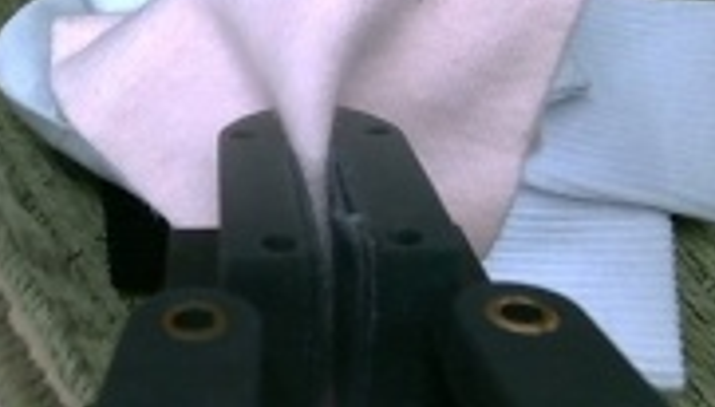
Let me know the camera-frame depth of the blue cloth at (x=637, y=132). It's roughly 10.3 inches from the lens.
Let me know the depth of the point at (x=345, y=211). It's roughly 3.5 inches from the lens.
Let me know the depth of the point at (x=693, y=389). It's roughly 10.4 inches from the lens.
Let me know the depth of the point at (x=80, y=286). It's roughly 10.2 inches from the lens.
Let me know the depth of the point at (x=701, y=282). It's roughly 10.6 inches from the lens.
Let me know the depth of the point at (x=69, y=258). It's roughly 10.5 inches from the lens.
